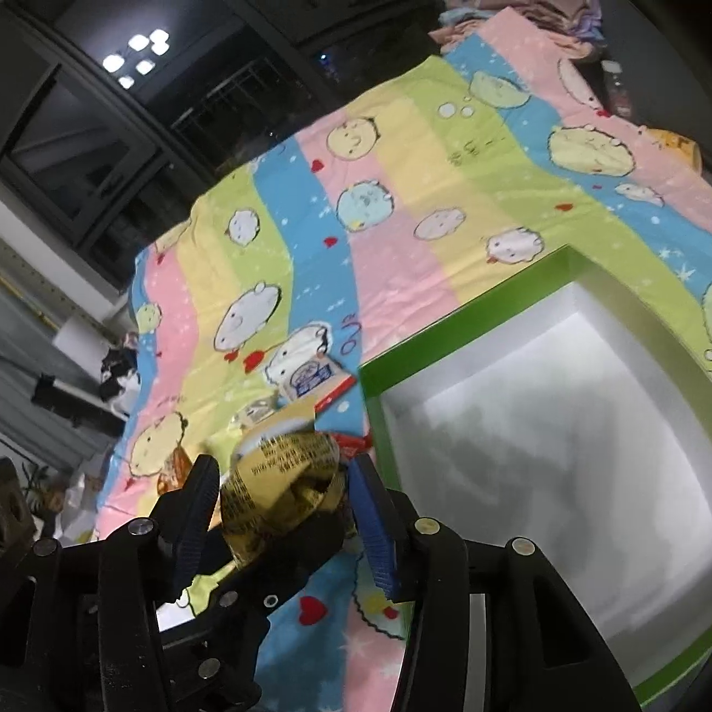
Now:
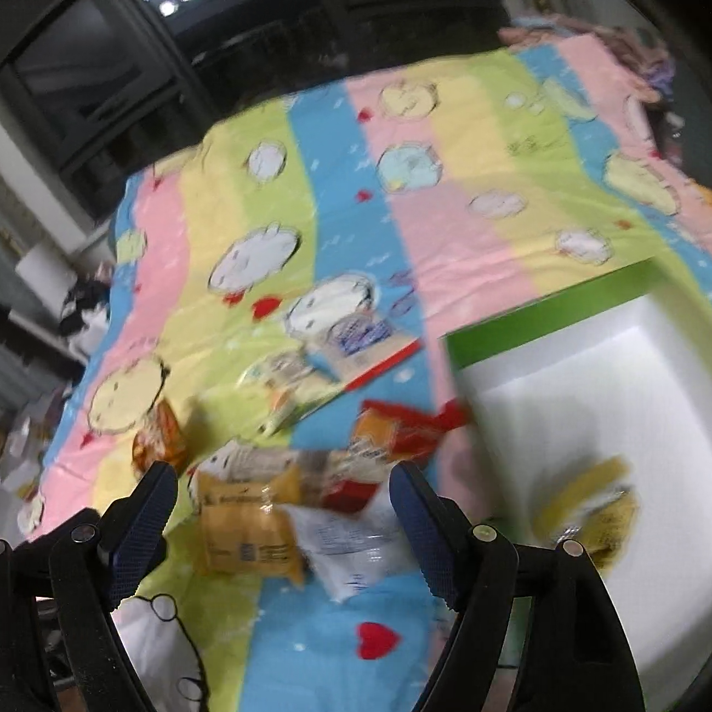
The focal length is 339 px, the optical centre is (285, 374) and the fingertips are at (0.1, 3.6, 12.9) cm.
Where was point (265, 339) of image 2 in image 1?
[251, 389]
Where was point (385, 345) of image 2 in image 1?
[327, 384]
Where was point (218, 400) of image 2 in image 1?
[219, 442]
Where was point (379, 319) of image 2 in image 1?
[325, 363]
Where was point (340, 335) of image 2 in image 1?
[297, 380]
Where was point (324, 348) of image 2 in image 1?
[287, 392]
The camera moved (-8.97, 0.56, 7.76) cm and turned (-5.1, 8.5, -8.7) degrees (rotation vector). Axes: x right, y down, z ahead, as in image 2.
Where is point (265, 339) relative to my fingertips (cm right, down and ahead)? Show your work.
Same point in image 1: (251, 389)
Lens distortion: small
Corrected for the turn = (251, 389) rotated by (5.1, -8.5, 8.7) degrees = (200, 350)
Shift in x = 200 - 265 = -65 px
Pixels from centre = 200 - 285 = -85 px
Depth = (focal length * move right - pixels from centre * move ahead) / shift = (339 * (-8.97) - (-85) * 7.76) / (-65) = (-3040.83 - (-659.6)) / (-65) = -2381.23 / (-65) = 36.6 cm
Right of the camera = (x - centre x) * depth / focal length = (265 - 285) * 36.6 / 339 = -2.2 cm
Down from the camera = (y - centre y) * depth / focal length = (339 - 374) * 36.6 / 339 = -3.8 cm
From the fingertips = (right, down, depth) - fingertips = (-2.2, -3.8, 36.6) - (0.1, 3.6, 12.9) = (-2.3, -7.4, 23.7) cm
Would the fingertips close on that exact spot? no
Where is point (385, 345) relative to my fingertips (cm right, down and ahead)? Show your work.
Same point in image 1: (327, 384)
Lens distortion: small
Corrected for the turn = (327, 384) rotated by (5.1, -8.5, 8.7) degrees = (277, 356)
Shift in x = 277 - 385 = -108 px
Pixels from centre = 277 - 285 = -8 px
Depth = (focal length * move right - pixels from centre * move ahead) / shift = (339 * (-8.97) - (-8) * 7.76) / (-108) = (-3040.83 - (-62.08)) / (-108) = -2978.75 / (-108) = 27.6 cm
Right of the camera: about 8.5 cm
Down from the camera: about -2.5 cm
From the fingertips = (right, down, depth) - fingertips = (8.5, -2.5, 27.6) - (0.1, 3.6, 12.9) = (8.4, -6.1, 14.7) cm
Would the fingertips close on that exact spot? no
